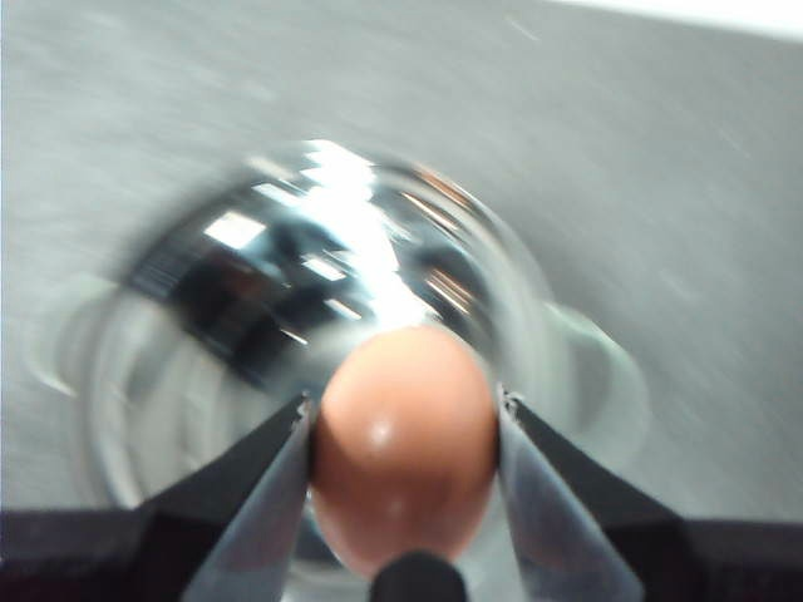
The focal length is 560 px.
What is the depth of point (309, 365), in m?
0.358
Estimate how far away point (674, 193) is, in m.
0.431
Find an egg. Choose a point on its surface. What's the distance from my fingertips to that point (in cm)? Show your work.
Where the fingertips would meet: pixel (411, 408), depth: about 13.4 cm
Egg: pixel (405, 433), depth: about 11.1 cm
Ahead = object depth - fingertip depth = 11.1 - 13.4 = -2.3 cm
Right of the fingertips: about -0.1 cm
Down from the fingertips: about 0.0 cm
Distance = sqrt(ahead^2 + right^2 + down^2) = sqrt((-2.3)^2 + (-0.1)^2 + 0.0^2) = 2.3 cm
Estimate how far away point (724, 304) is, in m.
0.386
